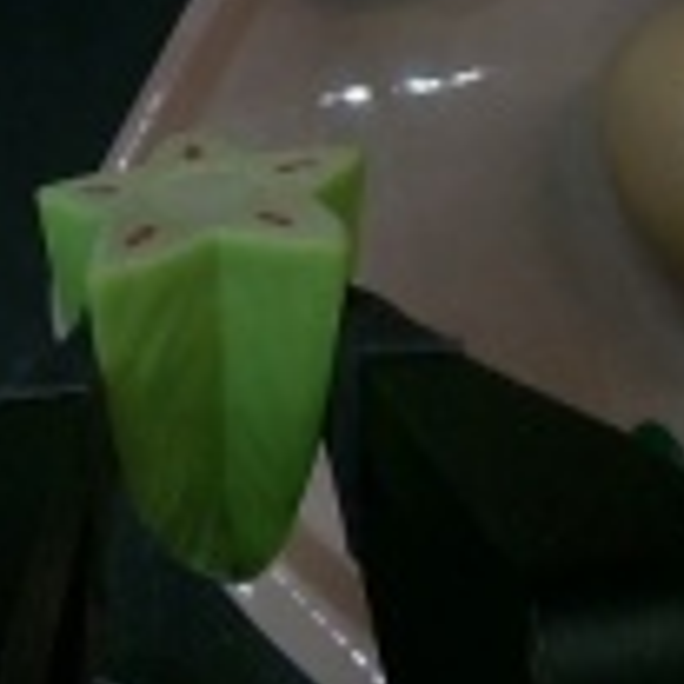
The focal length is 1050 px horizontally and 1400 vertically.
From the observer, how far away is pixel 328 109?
0.263m

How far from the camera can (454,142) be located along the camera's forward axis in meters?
0.259

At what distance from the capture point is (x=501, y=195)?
25.7cm

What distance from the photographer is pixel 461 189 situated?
258 millimetres

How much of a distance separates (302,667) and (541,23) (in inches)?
5.04

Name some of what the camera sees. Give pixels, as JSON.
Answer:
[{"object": "starfruit", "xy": [209, 335]}]

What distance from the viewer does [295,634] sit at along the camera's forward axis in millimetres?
246

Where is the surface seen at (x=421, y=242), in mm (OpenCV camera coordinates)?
(19, -19, 259)

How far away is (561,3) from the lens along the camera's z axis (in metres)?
0.258

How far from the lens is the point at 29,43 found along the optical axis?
276 millimetres

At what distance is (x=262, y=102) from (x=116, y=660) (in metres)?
0.110

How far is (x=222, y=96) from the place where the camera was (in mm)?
267

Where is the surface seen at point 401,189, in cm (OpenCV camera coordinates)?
(1.4, -2.9, 26.0)
